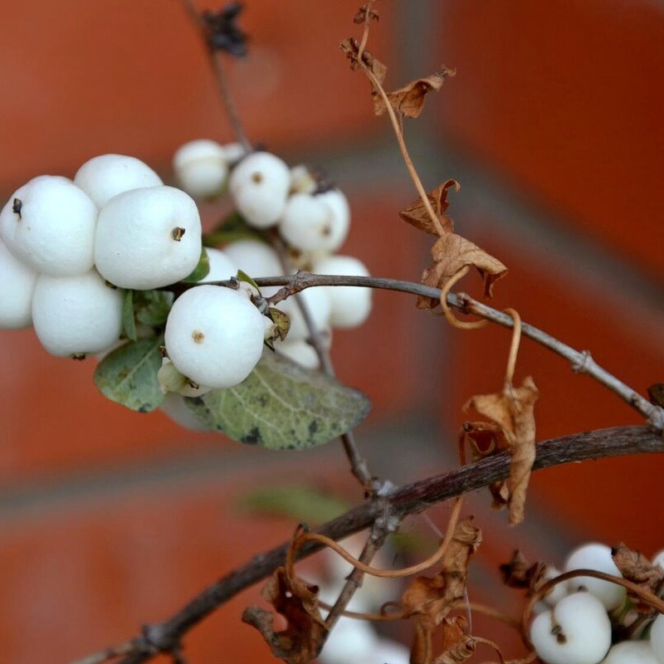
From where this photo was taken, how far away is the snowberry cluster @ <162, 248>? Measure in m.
approx. 0.21 m

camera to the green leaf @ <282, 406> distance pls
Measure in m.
approx. 0.23 m

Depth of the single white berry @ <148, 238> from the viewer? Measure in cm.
approx. 21 cm

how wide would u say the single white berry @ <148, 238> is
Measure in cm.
approx. 1 cm

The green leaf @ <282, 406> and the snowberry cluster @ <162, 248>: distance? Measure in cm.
approx. 3 cm

